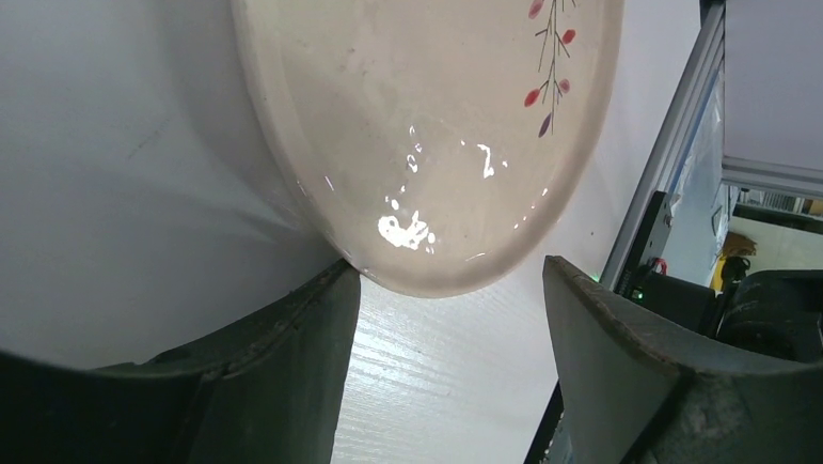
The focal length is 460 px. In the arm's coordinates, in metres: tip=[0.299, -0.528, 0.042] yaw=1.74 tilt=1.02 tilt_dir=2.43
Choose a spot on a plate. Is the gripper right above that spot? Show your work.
Plate: pixel (428, 57)
Spot straight below the gripper: (411, 250)
Gap right in the image ≈ 0.009 m
Gap up in the image ≈ 0.064 m
Image right, in the arm's axes = (cos(yaw), sin(yaw)) = (cos(1.74), sin(1.74)) = (-0.168, 0.986)
Image up, in the arm's axes = (-sin(yaw), cos(yaw)) = (-0.986, -0.168)
Move = gap right * image right + gap up * image up = 0.009 * (-0.168, 0.986) + 0.064 * (-0.986, -0.168) = (-0.065, -0.002) m
Target = tip + move = (0.299, -0.528) + (-0.065, -0.002) = (0.234, -0.530) m
Distance to move = sqrt((-0.065)^2 + (-0.002)^2) = 0.065 m
Lined up (within 0.02 m)? 0.065 >= 0.02, so no
